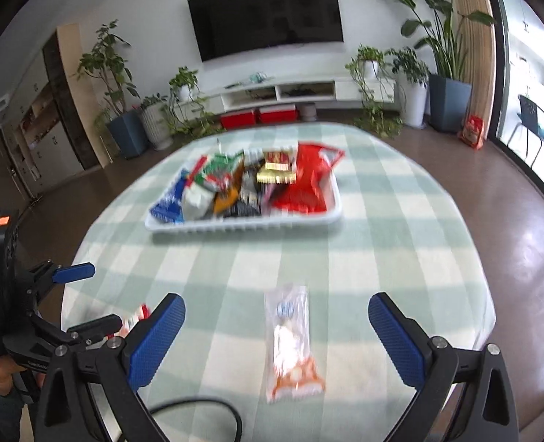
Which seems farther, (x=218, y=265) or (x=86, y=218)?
(x=86, y=218)

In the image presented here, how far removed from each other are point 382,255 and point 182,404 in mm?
253

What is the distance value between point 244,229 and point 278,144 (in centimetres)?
25.8

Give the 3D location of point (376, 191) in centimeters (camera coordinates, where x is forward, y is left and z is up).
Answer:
(30.5, -15.3, 4.5)

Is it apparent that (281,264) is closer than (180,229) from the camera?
Yes

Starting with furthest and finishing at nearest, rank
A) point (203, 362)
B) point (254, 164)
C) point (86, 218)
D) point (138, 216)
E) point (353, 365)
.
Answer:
point (86, 218), point (138, 216), point (254, 164), point (203, 362), point (353, 365)

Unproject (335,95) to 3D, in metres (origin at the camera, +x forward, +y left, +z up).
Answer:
(1.587, -0.513, 1.039)

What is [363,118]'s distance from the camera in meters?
1.672

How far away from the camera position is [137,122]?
6.294 feet

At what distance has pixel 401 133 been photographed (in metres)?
1.543

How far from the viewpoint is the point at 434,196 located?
277 millimetres

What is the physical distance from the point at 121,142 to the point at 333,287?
8.616 feet

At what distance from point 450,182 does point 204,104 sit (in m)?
2.010

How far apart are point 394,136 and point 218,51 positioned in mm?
1732

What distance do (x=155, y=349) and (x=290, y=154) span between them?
0.293m

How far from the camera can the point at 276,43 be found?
155.7cm

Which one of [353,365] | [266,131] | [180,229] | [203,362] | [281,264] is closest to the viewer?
[353,365]

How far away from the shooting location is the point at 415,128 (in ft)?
5.300

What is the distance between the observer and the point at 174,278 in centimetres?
24.9

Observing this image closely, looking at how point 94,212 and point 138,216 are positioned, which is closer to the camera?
point 138,216

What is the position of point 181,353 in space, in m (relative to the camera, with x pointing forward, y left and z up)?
(0.177, 0.089, -0.127)

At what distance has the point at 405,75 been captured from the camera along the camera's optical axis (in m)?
1.332

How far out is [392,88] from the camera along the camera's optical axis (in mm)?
1422
